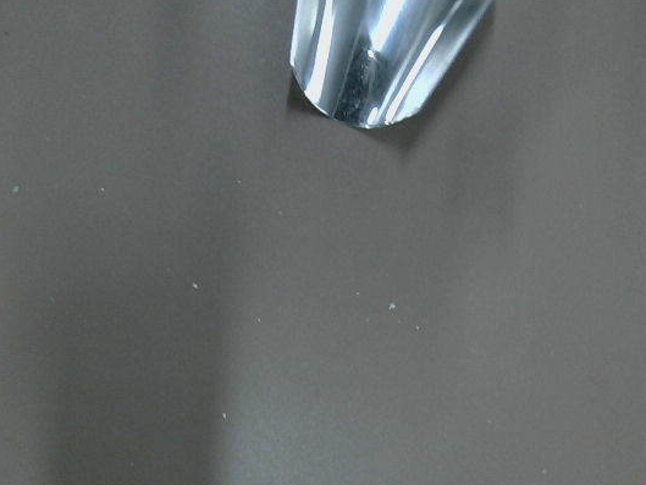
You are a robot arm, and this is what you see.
Compute the depth of the spot at pixel (374, 260) in camera coordinates. A rough figure will do.
29 cm
Checking: how far is the spot at pixel (447, 450) from my camera right now? A rough figure will do.
30 cm
Estimate how far from the lens the spot at pixel (202, 402) is. A rough figure will do.
29 cm
How far is the spot at pixel (235, 29) from me, looking through this camera? A rough figure will do.
29 cm
How far from the camera would you say the spot at pixel (507, 478) is? A rough figure will do.
30 cm
What's the z-distance of the spot at pixel (301, 307) from the camera? A rough figure will do.
29 cm
How far is the spot at pixel (43, 28) from me, looking through this camera? A rough figure will do.
29 cm
